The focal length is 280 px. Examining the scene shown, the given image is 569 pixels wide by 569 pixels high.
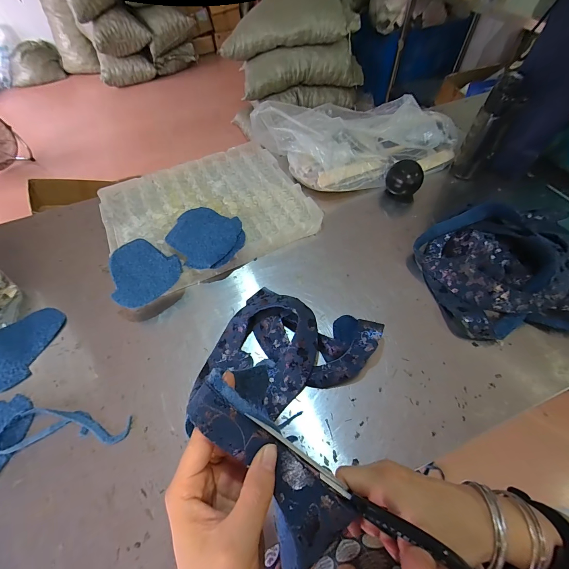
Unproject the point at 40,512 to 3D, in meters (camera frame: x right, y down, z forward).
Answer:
(-0.322, 0.302, 0.367)

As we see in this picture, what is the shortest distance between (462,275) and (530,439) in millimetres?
1407

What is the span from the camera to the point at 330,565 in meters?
0.370

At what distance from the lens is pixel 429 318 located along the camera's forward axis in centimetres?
51.0

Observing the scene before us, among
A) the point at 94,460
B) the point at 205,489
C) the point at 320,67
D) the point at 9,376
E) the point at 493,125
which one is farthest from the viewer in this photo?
the point at 320,67

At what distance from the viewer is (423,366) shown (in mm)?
451

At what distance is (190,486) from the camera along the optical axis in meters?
0.177

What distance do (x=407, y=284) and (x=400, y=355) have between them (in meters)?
0.151

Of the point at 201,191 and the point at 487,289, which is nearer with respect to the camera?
the point at 487,289

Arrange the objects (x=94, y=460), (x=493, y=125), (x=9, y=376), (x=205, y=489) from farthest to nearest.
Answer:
1. (x=493, y=125)
2. (x=9, y=376)
3. (x=94, y=460)
4. (x=205, y=489)

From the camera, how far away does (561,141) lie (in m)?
0.703

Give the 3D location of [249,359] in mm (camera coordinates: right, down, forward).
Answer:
(-59, 127, 467)

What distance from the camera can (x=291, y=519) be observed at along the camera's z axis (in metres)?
0.165

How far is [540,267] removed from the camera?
489 millimetres

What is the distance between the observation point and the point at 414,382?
0.439 metres

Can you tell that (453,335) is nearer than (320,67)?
Yes

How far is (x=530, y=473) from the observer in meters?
1.378

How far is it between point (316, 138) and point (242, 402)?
2.261ft

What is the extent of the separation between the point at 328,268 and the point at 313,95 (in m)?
2.445

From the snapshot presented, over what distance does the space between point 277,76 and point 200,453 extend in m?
2.694

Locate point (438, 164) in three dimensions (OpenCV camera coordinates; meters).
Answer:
(0.409, -0.319, 0.740)

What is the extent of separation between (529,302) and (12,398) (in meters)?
0.877

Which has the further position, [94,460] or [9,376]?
[9,376]
